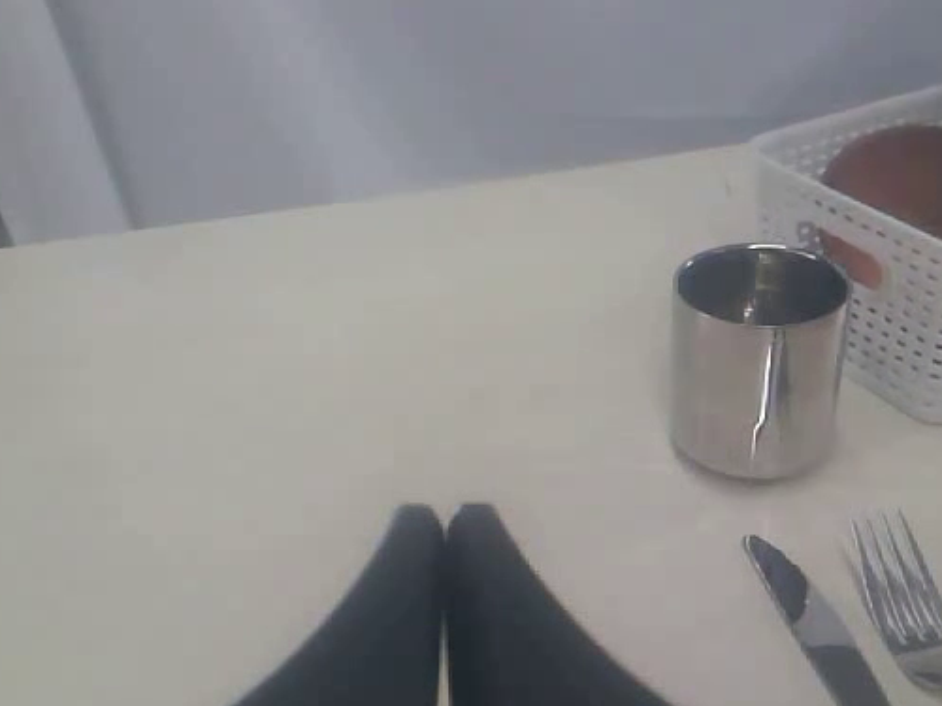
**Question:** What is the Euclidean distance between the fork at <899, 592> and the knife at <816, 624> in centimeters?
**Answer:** 3.3cm

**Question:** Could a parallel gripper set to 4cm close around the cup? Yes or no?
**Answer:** No

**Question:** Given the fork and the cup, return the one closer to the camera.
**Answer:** The fork

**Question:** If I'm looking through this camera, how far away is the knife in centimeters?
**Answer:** 31.2cm

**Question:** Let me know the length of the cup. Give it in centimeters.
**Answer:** 9.3cm

